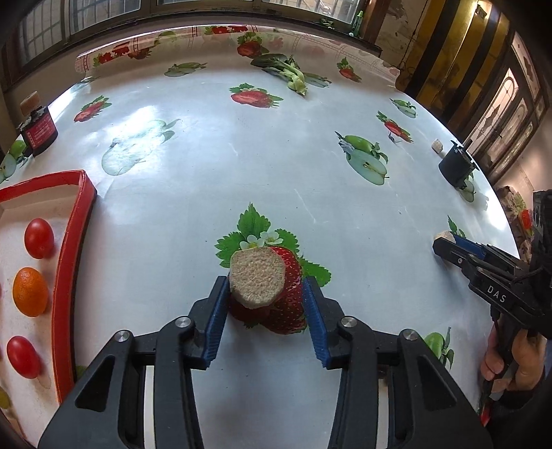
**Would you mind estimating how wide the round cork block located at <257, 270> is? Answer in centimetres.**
3.0 centimetres

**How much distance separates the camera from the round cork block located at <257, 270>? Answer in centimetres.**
11.1 centimetres

